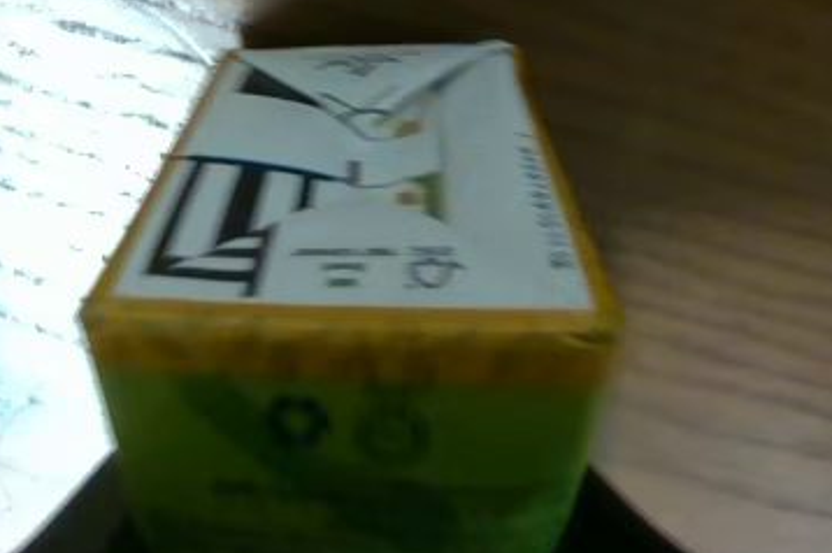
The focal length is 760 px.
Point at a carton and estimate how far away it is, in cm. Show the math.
Location: (352, 314)
Edges: (87, 329), (619, 318)
Apparent span = sqrt((619 - 87)**2 + (329 - 318)**2) = 532 px
Physical span ~ 3.7 cm
Distance from the camera = focal length * physical span / apparent span = 760 * 3.7 / 532 = 5.3 cm
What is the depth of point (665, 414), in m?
0.134
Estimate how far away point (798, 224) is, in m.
0.114
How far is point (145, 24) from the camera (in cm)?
10.1
